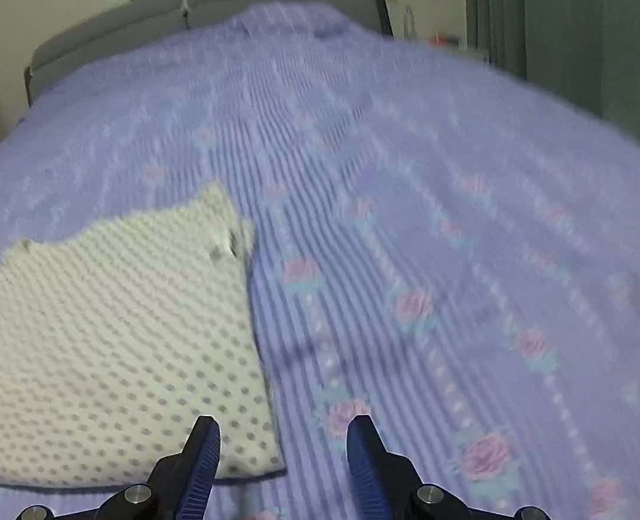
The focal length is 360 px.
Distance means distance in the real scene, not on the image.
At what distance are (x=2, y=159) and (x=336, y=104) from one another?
0.75 meters

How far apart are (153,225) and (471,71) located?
2.163 ft

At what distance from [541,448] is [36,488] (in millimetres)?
240

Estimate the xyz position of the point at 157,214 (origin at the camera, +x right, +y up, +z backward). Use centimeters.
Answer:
(-12.0, 3.8, -25.3)

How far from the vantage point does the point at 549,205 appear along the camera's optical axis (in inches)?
9.66

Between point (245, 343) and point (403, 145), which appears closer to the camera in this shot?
point (245, 343)

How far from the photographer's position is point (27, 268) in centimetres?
22.5

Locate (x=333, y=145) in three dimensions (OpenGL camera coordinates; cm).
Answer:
(1.3, 10.3, -31.6)

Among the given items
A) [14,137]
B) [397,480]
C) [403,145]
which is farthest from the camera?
[14,137]

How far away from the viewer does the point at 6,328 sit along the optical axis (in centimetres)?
17.9

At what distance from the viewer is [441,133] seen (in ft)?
1.09

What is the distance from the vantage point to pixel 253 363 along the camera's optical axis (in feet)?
0.50

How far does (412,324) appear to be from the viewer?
0.18 m

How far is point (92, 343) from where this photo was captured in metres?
0.17

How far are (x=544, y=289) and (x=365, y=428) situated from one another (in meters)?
0.15

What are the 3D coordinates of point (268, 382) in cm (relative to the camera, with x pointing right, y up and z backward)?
(-2.3, -5.5, -15.8)

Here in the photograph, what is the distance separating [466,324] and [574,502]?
10.4 centimetres

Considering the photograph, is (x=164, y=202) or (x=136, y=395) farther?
(x=164, y=202)

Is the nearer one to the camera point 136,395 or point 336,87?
point 136,395

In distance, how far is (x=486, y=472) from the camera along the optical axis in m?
0.12

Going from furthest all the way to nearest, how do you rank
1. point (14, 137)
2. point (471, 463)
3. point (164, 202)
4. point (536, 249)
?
point (14, 137), point (164, 202), point (536, 249), point (471, 463)

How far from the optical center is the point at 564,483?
10.7 cm

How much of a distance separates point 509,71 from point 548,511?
195.1 centimetres
